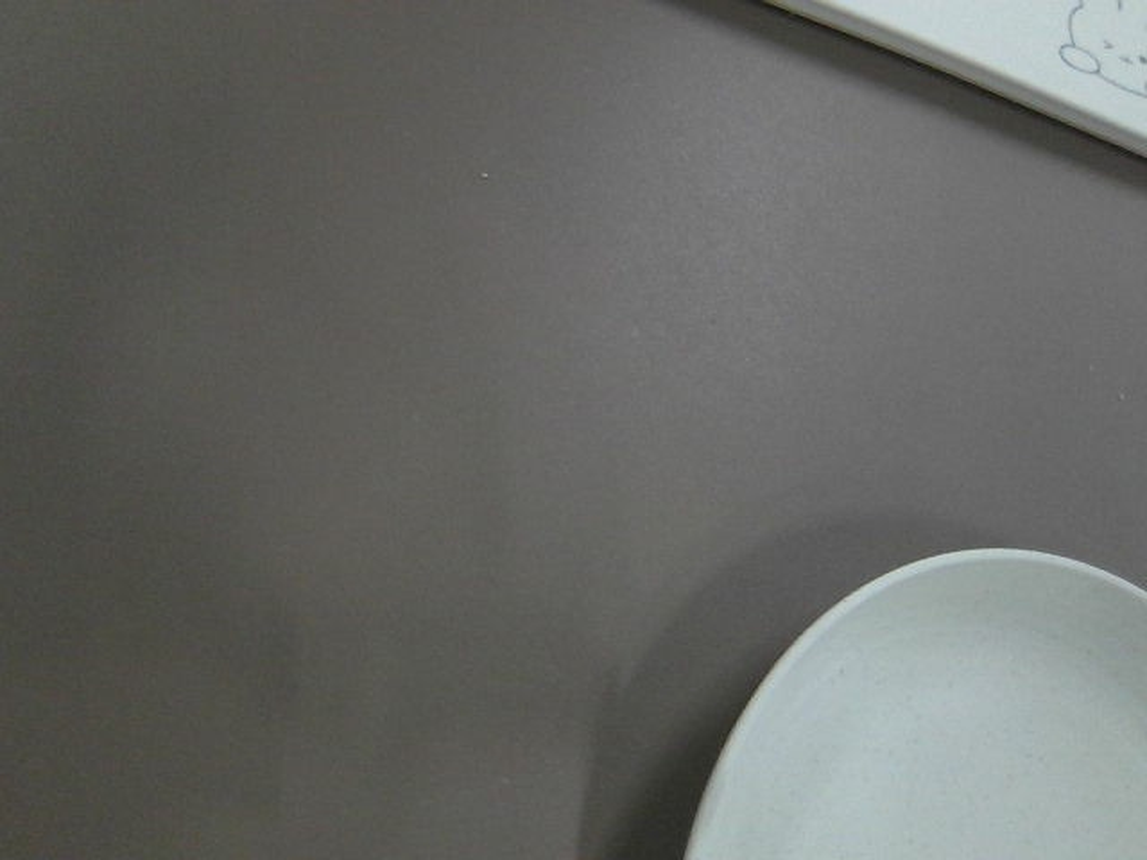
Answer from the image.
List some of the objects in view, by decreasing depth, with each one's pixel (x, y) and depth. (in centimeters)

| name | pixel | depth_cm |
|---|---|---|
| white board | [1081, 63] | 31.4 |
| white bowl | [972, 705] | 23.1 |

